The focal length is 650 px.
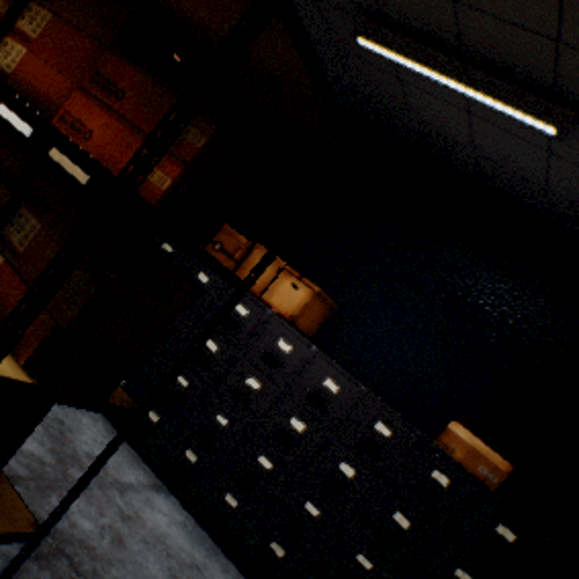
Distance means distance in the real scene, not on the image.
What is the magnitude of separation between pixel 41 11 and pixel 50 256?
775mm

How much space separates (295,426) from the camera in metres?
4.10

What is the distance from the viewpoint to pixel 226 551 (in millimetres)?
3991

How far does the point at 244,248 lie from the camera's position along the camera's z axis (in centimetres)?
468

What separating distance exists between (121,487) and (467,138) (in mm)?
3041

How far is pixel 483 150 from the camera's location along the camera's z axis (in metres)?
4.47

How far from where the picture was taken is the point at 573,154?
3.78 m

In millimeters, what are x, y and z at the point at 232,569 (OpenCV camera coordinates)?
(-364, 1677, 3868)

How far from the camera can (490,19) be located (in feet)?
10.4

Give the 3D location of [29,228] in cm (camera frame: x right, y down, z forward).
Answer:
(-60, -14, 143)

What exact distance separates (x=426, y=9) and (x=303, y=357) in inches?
80.2

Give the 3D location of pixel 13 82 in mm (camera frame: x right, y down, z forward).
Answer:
(-741, -553, 1653)

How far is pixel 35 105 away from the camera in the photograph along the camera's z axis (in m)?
1.60

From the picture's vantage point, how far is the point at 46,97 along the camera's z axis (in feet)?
5.24

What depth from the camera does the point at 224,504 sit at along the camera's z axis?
13.4 ft

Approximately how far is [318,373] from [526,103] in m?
1.84
